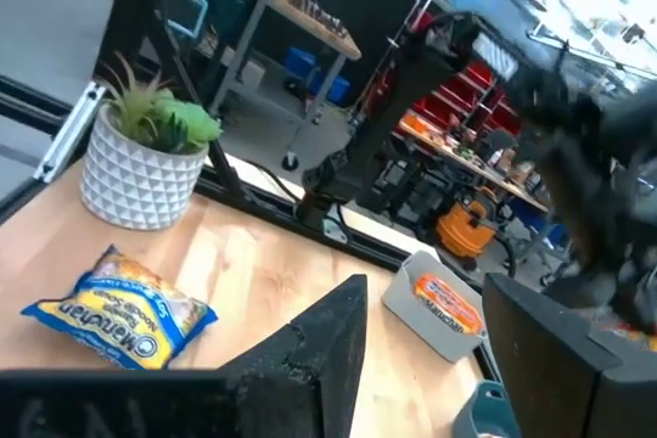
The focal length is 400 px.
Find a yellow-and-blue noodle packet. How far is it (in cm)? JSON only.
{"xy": [125, 314], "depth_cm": 37.2}
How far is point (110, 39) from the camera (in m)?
0.505
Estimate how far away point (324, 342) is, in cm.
6.7
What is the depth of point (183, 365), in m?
0.411
